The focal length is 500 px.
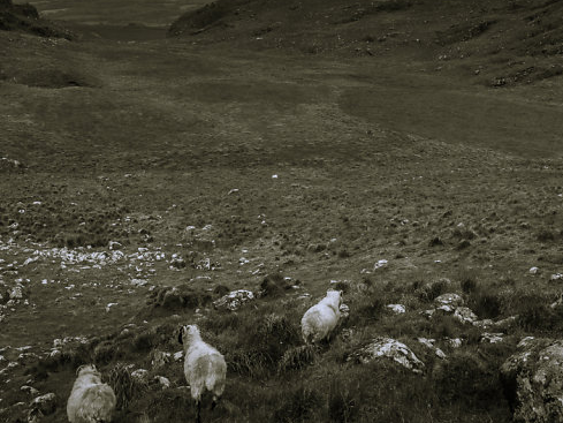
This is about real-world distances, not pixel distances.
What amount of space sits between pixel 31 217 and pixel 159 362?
18954 millimetres

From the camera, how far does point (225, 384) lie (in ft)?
29.6

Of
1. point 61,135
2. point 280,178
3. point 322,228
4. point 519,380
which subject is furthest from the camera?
point 61,135

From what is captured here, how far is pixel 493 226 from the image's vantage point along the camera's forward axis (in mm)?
20874

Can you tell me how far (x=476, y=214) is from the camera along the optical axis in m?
23.8

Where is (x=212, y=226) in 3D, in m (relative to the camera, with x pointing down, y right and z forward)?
(0.65, -3.55, 26.13)

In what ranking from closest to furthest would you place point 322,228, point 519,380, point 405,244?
point 519,380, point 405,244, point 322,228

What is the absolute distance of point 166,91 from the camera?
6277cm

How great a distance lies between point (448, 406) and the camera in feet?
24.7

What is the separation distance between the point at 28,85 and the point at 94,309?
51.0 meters

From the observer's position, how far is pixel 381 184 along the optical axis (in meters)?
32.4

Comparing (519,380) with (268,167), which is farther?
(268,167)

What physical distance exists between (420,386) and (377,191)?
2342 centimetres

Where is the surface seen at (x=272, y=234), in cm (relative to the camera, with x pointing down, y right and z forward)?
(101, -44, 2481)

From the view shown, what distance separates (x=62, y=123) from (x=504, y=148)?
130 feet

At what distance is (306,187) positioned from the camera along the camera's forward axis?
107 feet

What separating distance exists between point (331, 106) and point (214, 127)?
1533 cm

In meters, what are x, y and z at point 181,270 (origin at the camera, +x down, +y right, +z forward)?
(2.31, -4.11, 21.09)

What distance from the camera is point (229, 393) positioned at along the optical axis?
9047 mm

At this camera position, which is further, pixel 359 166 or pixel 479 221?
pixel 359 166

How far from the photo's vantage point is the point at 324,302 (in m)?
11.7

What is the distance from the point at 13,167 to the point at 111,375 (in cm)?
3026

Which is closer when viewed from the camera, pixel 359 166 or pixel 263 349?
pixel 263 349
